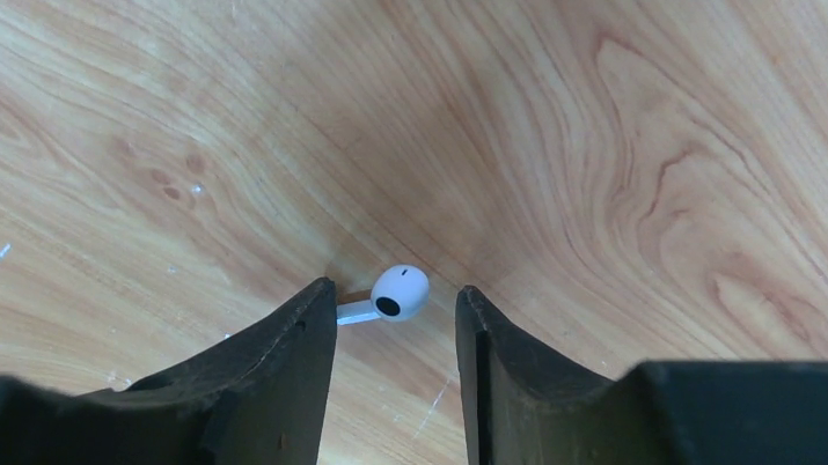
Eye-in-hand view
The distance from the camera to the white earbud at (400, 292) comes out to 147 mm.
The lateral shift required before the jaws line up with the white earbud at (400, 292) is 2 mm right.
